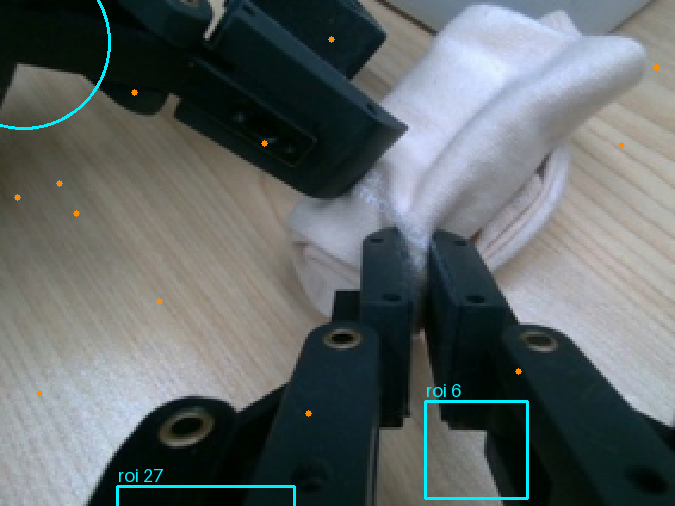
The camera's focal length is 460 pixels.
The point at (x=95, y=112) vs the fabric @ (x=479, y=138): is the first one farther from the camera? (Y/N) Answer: Y
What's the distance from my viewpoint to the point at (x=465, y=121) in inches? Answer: 3.7 inches
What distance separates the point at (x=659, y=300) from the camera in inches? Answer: 4.4 inches
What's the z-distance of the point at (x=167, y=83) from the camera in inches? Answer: 2.6 inches
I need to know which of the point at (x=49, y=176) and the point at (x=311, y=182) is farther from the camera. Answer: the point at (x=49, y=176)
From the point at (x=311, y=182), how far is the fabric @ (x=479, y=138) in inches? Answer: 1.3 inches
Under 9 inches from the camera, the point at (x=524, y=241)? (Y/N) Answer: Y
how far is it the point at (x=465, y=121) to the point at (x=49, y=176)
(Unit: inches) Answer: 5.1 inches
